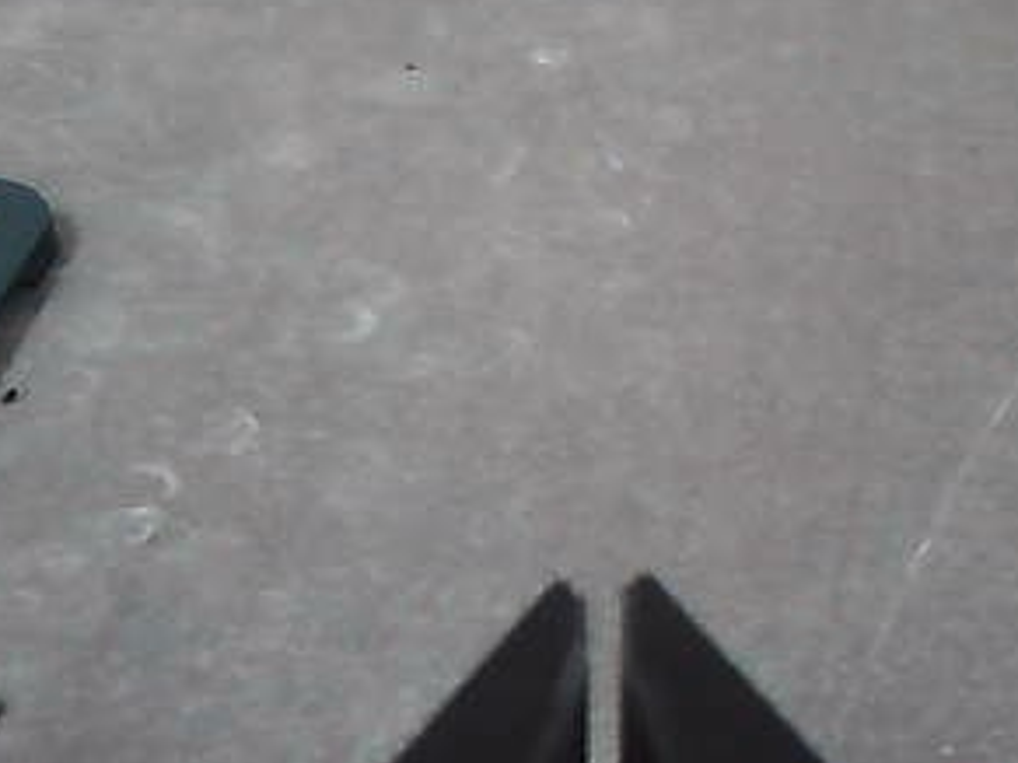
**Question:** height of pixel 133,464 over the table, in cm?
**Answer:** 0.0 cm

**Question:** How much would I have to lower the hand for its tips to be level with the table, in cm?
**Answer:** 11.3 cm

